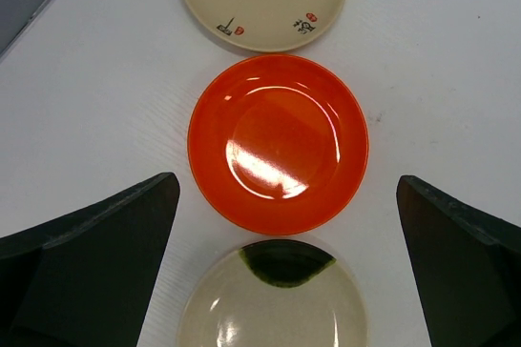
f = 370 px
[request] distance camera the orange plate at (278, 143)
A rough figure will do. Reply in plain English.
[reply] Seen from the camera, the orange plate lies at a depth of 323 mm.
[request] sideways offset the orange plate vs gripper
A rough figure will do. Reply in plain English.
[reply] Seen from the wrist camera, the orange plate is offset from the fingertips by 15 mm to the left.
